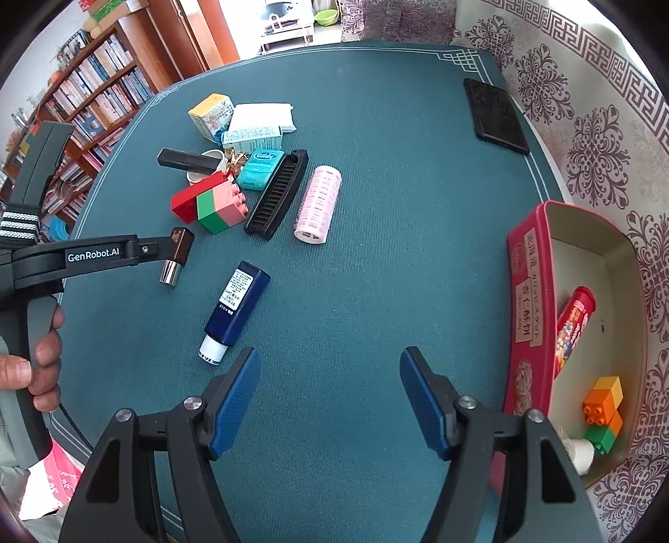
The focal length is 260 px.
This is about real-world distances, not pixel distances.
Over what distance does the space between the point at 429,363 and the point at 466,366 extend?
0.102 feet

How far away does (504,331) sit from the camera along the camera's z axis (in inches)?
6.91

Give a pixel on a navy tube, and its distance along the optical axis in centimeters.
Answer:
(236, 305), 18.8 centimeters

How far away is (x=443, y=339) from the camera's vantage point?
181mm

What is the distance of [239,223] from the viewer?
0.767 feet

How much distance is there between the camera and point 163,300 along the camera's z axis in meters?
0.221

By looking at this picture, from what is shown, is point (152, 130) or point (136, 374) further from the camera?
point (152, 130)

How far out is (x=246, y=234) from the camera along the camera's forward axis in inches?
9.02

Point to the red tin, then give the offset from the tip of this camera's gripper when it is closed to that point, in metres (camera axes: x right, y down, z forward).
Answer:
[529, 293], offset (0.150, -0.031, 0.023)

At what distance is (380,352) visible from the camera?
18.5 centimetres

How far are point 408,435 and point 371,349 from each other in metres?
0.074

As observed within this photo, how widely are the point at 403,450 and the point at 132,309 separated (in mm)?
300

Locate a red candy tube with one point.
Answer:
(573, 326)

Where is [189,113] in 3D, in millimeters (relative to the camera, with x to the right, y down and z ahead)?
(-181, -222, 239)

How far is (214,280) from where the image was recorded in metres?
0.219

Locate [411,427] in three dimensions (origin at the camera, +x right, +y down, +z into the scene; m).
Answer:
(0.061, 0.107, 0.165)

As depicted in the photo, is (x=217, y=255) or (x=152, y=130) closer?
(x=217, y=255)

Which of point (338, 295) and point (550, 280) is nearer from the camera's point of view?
point (550, 280)

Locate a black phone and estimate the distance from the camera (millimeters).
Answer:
(496, 115), 235 millimeters

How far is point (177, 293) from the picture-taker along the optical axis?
0.726 feet

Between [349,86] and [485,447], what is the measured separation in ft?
1.315
